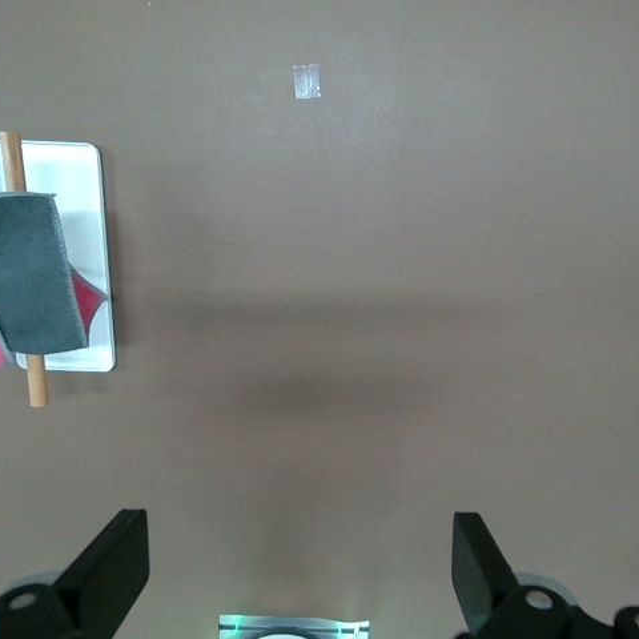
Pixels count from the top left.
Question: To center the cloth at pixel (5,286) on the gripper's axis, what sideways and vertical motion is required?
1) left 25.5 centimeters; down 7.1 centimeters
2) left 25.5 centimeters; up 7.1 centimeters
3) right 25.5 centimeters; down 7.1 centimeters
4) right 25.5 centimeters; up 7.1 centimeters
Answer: 2)

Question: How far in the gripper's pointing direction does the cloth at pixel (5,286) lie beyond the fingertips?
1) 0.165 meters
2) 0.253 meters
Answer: 2)

